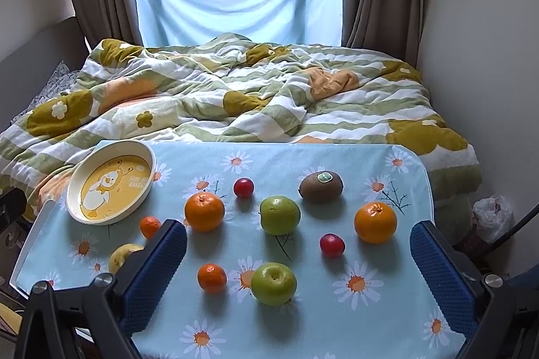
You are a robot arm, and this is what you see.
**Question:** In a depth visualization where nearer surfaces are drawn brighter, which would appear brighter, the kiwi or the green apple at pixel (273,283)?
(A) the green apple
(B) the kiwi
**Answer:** A

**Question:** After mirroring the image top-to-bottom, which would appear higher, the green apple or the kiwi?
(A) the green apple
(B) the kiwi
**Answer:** A

